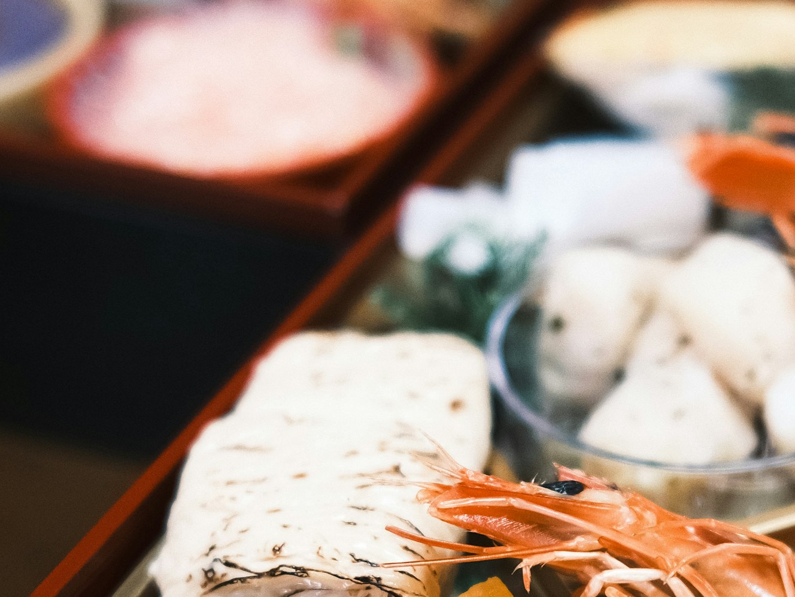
Seen from the camera, the round pink food item near 239,90 lies at a depth of 39 cm.
The distance from the round pink food item near 239,90 to the white fish roll near 315,516 is 15 cm.
The distance between the camera and the white fish roll near 315,516 comes out to 27 cm.
The physical length of the round pink food item near 239,90 comes to roughly 7 cm.
